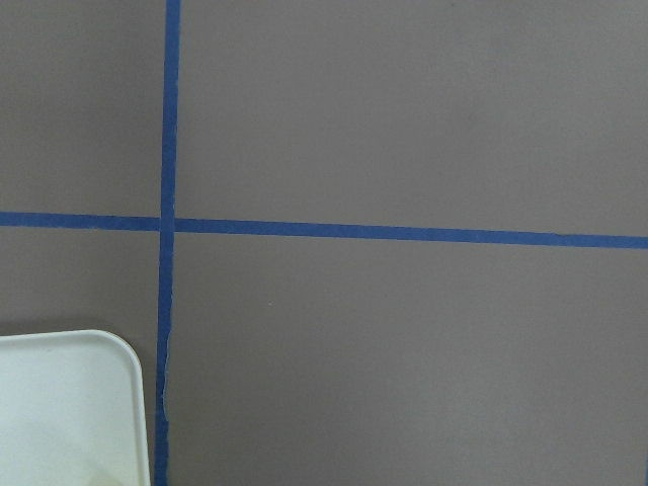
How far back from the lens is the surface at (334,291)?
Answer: 36 cm
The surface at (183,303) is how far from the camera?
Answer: 34 cm
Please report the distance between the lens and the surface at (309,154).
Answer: 35 cm
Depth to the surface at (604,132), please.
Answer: 38 cm
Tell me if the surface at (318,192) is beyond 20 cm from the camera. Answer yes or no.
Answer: yes
